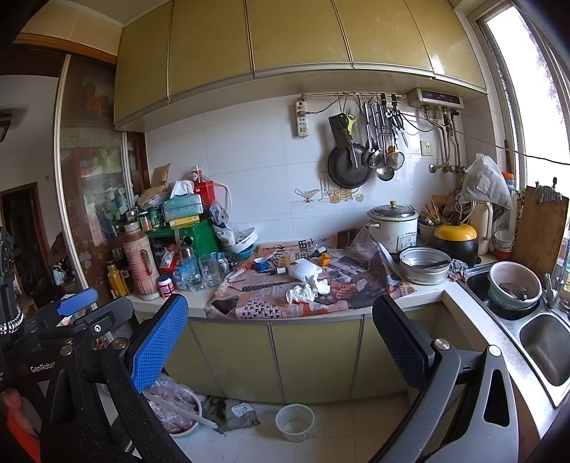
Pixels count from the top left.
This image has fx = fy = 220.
distance from the rice cooker at (393,226) to the small white bin at (295,421) ... 102 centimetres.
more remote of the spot at pixel (402,276) and the spot at pixel (459,189) ... The spot at pixel (459,189).
the small white bin at (295,421) z-depth ... 78 centimetres.
3D distance between the spot at pixel (409,171) and the spot at pixel (91,242) ... 165 centimetres.
Euclidean distance the spot at pixel (178,143) to the spot at pixel (239,231) ... 63 centimetres.
which farther the rice cooker at (393,226) vs the spot at pixel (239,231) ... The spot at pixel (239,231).
